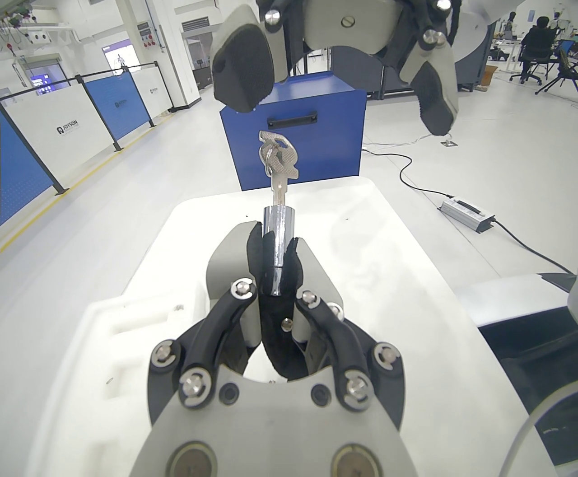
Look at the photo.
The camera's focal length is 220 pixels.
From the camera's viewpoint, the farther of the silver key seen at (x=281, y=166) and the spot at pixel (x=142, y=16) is the spot at pixel (x=142, y=16).
